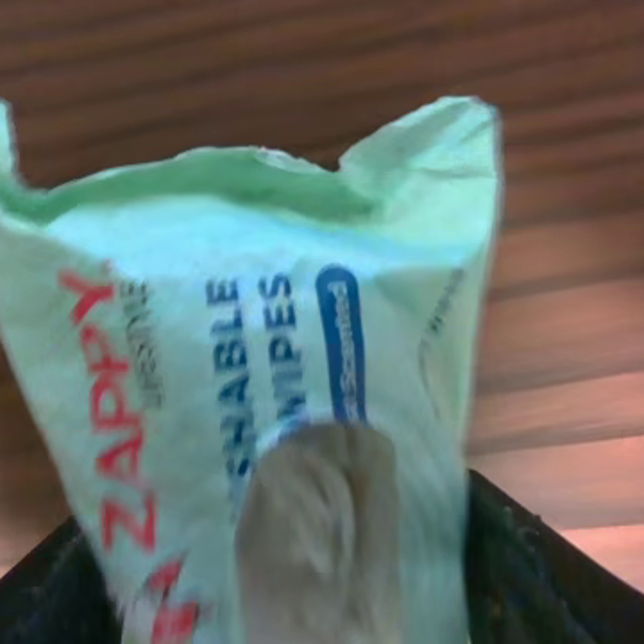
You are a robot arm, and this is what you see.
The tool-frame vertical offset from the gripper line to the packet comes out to 44 millimeters up.
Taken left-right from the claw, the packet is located 4 millimeters to the left.
